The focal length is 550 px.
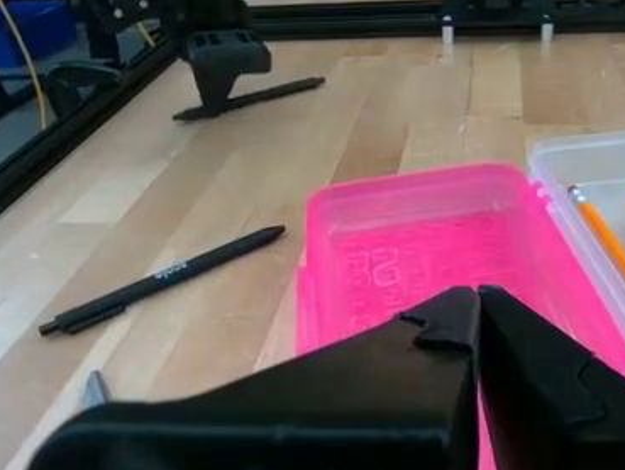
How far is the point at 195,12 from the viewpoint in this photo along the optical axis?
0.437 metres

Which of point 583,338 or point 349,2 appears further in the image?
point 349,2

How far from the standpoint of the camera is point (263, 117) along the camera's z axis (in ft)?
1.638

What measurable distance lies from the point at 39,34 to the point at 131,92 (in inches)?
115.31

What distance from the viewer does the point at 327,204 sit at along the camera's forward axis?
13.23 inches

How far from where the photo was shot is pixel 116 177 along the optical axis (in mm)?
456

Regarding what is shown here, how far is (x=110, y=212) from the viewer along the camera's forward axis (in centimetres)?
41.8

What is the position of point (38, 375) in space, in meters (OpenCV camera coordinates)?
(-0.137, 0.071, 0.308)

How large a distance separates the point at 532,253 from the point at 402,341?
25.4 cm

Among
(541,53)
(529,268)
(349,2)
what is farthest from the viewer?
(349,2)

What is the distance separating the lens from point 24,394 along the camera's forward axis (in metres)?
0.299

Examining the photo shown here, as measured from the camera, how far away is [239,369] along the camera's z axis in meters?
0.286

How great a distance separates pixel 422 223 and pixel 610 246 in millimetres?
113

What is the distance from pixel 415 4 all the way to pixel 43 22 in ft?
9.909

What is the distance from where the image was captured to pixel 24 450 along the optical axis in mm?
273

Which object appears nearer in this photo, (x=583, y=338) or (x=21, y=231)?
(x=583, y=338)

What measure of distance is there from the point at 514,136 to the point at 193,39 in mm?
251

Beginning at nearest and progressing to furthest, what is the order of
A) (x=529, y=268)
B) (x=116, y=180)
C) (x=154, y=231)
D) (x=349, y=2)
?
1. (x=529, y=268)
2. (x=154, y=231)
3. (x=116, y=180)
4. (x=349, y=2)

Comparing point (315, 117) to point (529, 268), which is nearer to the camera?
point (529, 268)

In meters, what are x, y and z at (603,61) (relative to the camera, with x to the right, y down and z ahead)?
(0.280, -0.167, 0.484)

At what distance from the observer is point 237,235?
0.372 metres

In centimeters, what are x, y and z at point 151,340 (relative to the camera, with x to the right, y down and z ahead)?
(-8.3, 5.6, 31.2)

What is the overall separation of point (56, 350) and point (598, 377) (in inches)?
12.18
